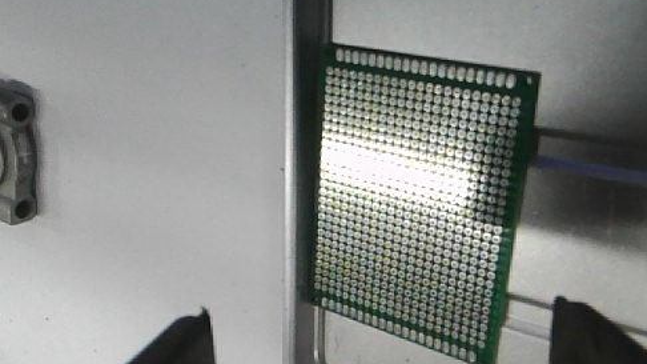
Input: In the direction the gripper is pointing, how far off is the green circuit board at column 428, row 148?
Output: Approximately 6.5 cm.
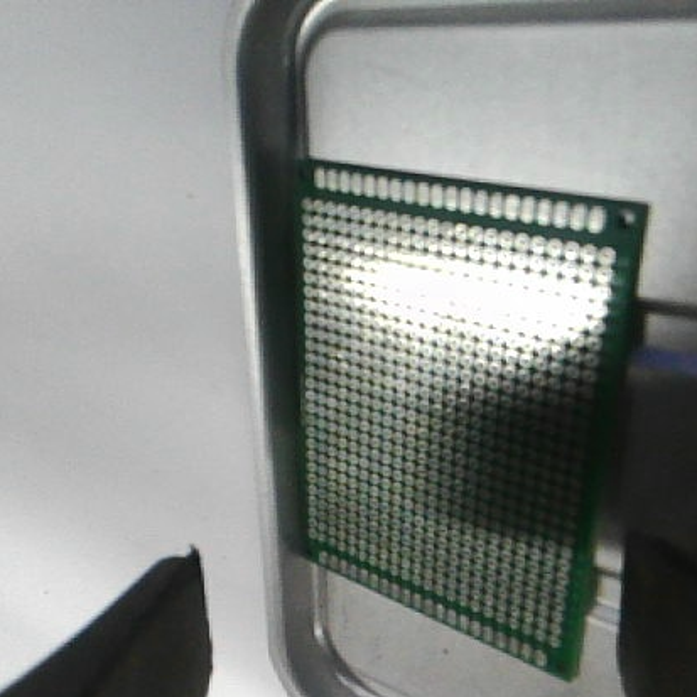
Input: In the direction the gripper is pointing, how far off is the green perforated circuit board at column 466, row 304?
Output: Approximately 2.7 cm.
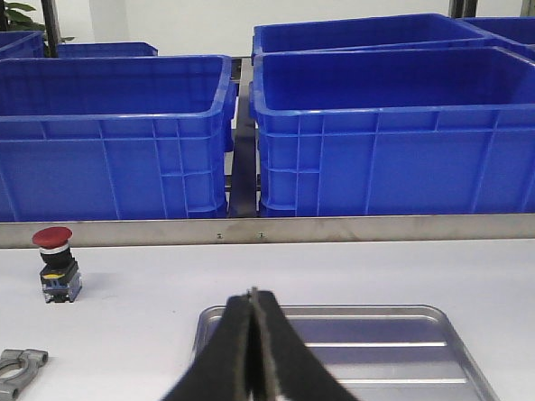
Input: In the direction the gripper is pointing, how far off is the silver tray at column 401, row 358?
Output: Approximately 21.5 cm.
